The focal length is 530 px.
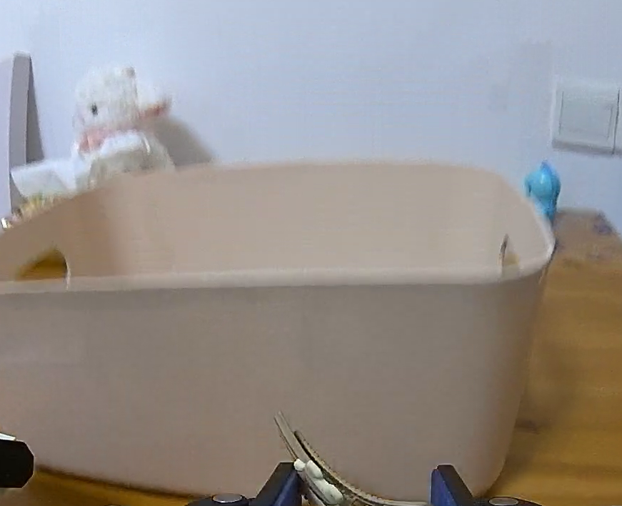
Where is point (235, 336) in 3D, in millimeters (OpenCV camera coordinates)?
(-25, 27, 172)

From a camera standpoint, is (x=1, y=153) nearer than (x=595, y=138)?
No

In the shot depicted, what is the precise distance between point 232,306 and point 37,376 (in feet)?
0.349

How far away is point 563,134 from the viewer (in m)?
0.624

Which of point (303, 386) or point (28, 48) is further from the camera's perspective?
point (28, 48)

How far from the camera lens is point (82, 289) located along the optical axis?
17.6 centimetres

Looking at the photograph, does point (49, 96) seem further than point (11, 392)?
Yes

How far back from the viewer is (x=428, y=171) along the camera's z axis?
0.335 m

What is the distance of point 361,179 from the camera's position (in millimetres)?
348

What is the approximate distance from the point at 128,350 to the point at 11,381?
0.259ft

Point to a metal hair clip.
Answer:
[341,490]

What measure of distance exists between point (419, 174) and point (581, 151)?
413mm

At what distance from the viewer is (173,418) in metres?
0.196

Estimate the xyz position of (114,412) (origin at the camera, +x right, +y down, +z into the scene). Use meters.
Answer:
(-0.082, 0.062, 0.202)

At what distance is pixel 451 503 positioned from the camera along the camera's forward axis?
10.0 cm

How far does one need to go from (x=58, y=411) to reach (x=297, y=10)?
0.594 m

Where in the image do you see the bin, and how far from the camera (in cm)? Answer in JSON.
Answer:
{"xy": [241, 354], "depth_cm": 17.6}

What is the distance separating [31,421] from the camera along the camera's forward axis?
0.223 m

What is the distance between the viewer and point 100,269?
0.376 metres
